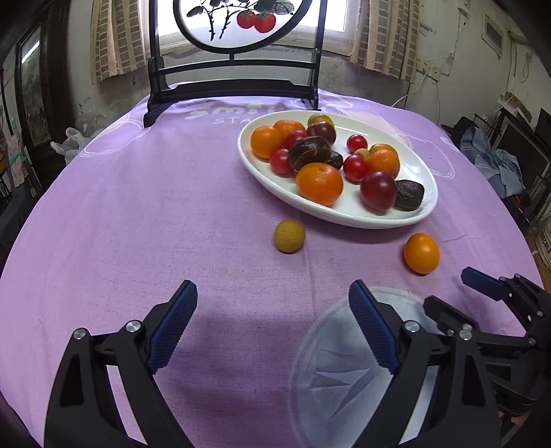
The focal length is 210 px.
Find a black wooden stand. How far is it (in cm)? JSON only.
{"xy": [234, 90], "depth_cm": 37.4}
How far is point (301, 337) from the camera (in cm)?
12.8
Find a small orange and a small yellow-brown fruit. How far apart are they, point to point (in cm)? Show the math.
Small orange: pixel (421, 253), depth ≈ 14.9 cm
Small yellow-brown fruit: pixel (289, 236), depth ≈ 16.1 cm
Difference across the image ≈ 11.6 cm
Depth difference = 16.1 − 14.9 = 1.2 cm
Distance = √(difference across the image² + depth difference²) = √(11.6² + 1.2²) = 11.7 cm
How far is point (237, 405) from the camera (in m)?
0.095
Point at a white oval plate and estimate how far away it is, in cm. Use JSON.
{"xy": [427, 203], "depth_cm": 18.3}
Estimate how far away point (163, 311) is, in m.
0.080
